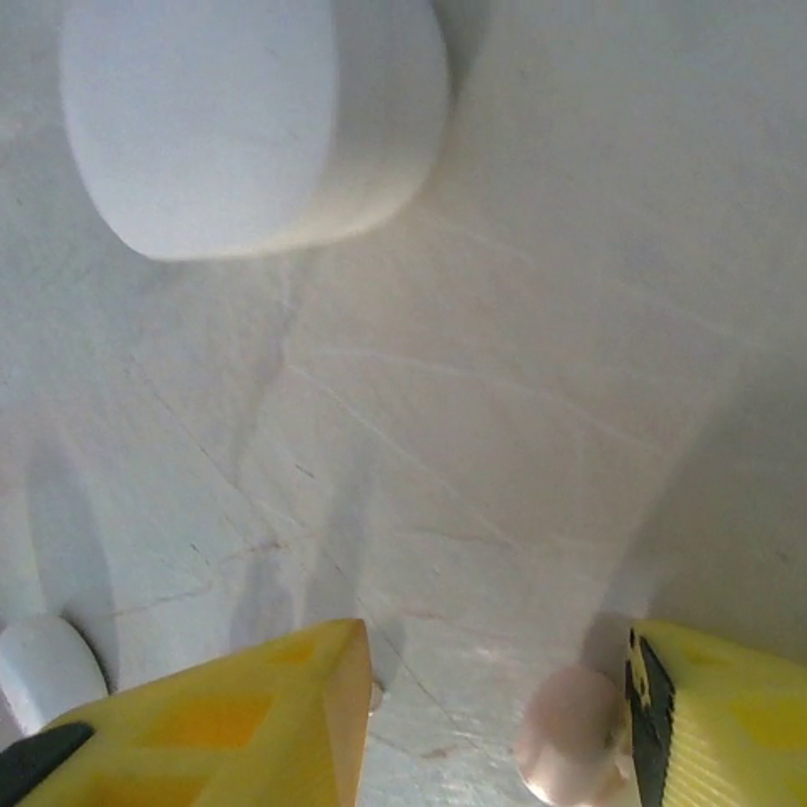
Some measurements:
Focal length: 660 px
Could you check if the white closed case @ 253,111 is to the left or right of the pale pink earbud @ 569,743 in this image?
Left.
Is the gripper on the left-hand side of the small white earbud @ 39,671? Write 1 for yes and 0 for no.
0
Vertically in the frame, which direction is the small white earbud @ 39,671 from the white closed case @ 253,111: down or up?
Down.
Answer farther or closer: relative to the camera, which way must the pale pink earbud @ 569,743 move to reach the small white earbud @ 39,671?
Farther.
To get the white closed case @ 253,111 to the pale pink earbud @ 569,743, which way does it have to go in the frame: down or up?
Down.
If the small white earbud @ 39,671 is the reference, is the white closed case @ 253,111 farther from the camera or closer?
Closer.
